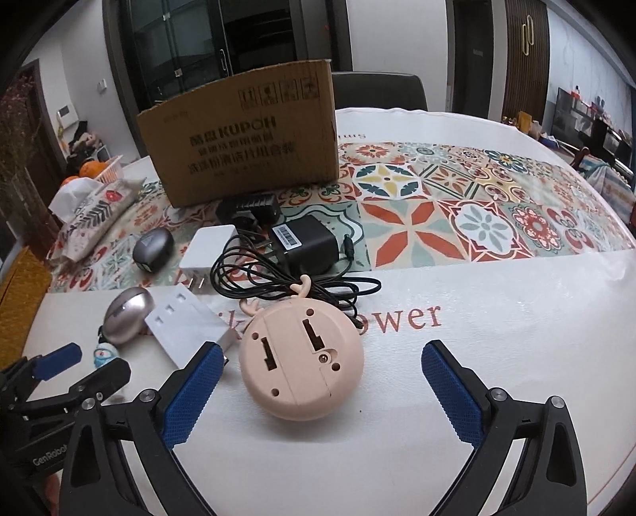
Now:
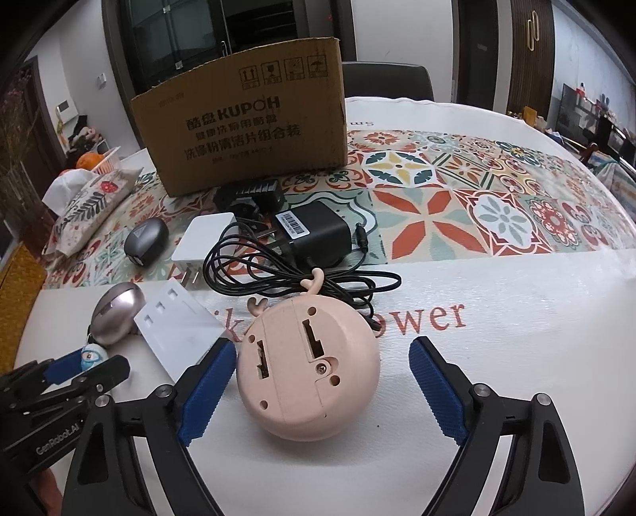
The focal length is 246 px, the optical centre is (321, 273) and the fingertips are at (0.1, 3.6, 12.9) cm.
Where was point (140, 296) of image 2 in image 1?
[150, 299]
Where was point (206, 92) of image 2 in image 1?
[207, 111]
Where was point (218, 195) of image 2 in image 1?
[220, 209]
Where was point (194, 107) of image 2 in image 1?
[197, 125]
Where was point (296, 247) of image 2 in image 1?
[289, 257]
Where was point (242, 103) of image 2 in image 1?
[241, 122]
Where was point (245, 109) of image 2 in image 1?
[244, 128]
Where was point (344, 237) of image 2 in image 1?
[332, 247]
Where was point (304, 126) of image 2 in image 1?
[298, 144]
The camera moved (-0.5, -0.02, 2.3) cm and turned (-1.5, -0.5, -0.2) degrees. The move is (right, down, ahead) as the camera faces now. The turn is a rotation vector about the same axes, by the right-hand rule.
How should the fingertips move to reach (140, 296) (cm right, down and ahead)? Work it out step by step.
Same point in image 1: (150, 299)
Lens distortion: too large to triangulate
Estimated depth ≈ 15.4 cm
Right of the camera ≈ -14.3 cm
Down from the camera ≈ 1.8 cm
From the fingertips = (right, down, depth) - fingertips = (-14.3, 1.8, 15.4) - (0.1, 3.6, 12.9) = (-14.4, -1.8, 2.5) cm
Between the fingers? no
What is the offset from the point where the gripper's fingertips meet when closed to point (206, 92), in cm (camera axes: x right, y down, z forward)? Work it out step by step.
Same point in image 1: (207, 111)
Lens distortion: too large to triangulate
Estimated depth ≈ 16.6 cm
Right of the camera ≈ -11.0 cm
Down from the camera ≈ -17.2 cm
From the fingertips = (right, down, depth) - fingertips = (-11.0, -17.2, 16.6) - (0.1, 3.6, 12.9) = (-11.1, -20.8, 3.7) cm
Between the fingers? no
